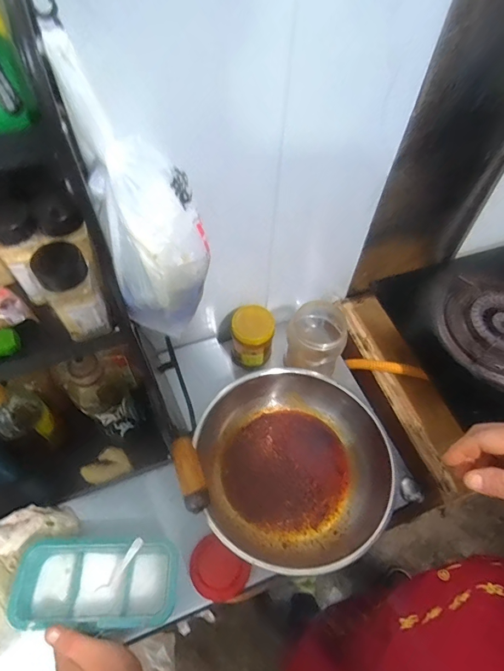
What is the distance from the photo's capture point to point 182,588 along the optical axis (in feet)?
1.782

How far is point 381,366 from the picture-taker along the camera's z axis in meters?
0.744

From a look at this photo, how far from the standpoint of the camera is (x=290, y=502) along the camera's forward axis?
617 millimetres

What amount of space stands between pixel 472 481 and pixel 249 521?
0.337m

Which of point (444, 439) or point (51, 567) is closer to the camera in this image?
point (51, 567)

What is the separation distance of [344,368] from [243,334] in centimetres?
20.2

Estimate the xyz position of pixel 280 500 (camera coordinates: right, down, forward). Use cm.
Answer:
(4.3, 24.7, 61.9)

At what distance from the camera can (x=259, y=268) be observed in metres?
0.736

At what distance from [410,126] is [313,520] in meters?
0.559

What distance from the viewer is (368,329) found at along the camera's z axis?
0.819m

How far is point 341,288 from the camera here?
0.828 metres

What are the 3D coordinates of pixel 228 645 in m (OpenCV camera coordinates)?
(-0.066, 0.864, 1.154)

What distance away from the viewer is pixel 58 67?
0.903 feet

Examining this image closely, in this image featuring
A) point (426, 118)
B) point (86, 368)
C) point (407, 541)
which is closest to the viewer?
point (86, 368)

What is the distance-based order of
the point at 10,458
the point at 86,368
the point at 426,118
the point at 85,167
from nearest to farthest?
the point at 85,167, the point at 86,368, the point at 426,118, the point at 10,458

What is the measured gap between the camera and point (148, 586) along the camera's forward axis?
53.2cm

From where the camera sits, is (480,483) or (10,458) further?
(10,458)

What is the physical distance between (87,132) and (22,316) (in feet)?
0.620

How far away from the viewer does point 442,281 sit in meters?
0.740

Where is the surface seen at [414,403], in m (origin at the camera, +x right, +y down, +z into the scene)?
(0.282, 0.117, 0.718)

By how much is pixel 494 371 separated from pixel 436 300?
14.9 centimetres

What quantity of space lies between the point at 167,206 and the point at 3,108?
0.124 metres

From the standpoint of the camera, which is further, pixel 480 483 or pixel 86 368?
pixel 86 368
